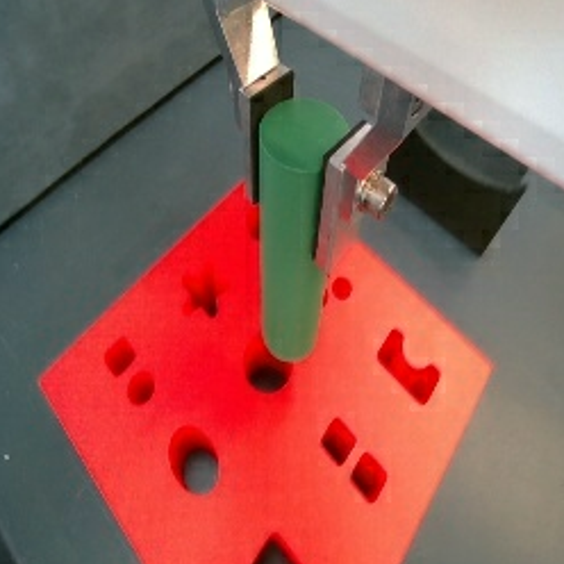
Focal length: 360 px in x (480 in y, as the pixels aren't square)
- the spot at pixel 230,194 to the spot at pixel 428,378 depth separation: 5.3cm.
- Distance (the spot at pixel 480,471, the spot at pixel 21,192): 45.7cm.
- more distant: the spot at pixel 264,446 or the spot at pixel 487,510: The spot at pixel 487,510.
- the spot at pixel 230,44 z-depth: 11.9cm.
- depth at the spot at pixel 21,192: 34.7cm.
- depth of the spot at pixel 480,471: 27.8cm.
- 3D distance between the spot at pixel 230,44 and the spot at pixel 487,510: 29.5cm.
